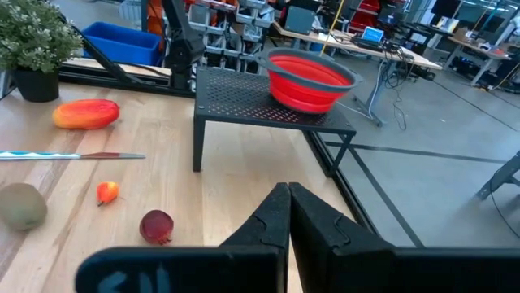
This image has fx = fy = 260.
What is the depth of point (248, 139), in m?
0.66
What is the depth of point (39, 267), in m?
0.33
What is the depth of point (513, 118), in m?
4.49
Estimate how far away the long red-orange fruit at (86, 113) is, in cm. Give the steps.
True size: about 5.9 cm
Endpoints: (86, 99), (86, 129)
Size in the image = 129 - 99 = 30 px
Depth = focal length * true size / size in the image = 260 * 5.9 / 30 = 51.1 cm
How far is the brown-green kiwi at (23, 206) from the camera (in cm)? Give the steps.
True size: about 6.2 cm
Endpoints: (23, 183), (23, 229)
Size in the image = 229 - 183 = 46 px
Depth = focal length * true size / size in the image = 260 * 6.2 / 46 = 35.0 cm
